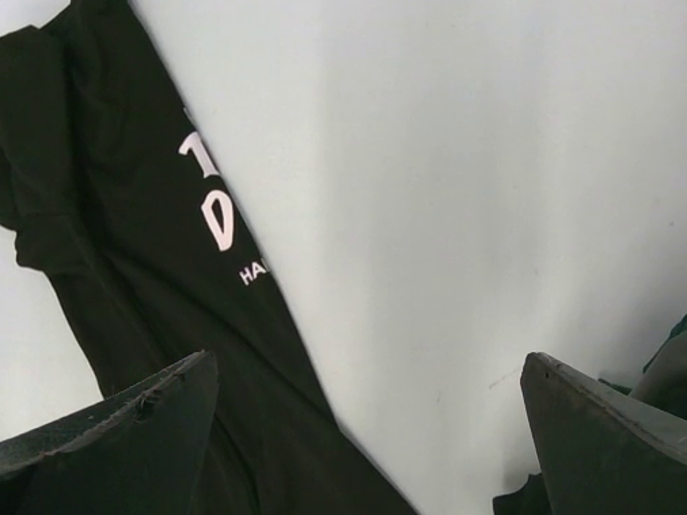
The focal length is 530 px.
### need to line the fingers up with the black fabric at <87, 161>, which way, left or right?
left

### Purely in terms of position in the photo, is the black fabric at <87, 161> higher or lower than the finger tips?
higher

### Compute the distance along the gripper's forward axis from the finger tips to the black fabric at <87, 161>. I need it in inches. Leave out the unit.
12.7

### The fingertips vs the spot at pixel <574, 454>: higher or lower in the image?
higher

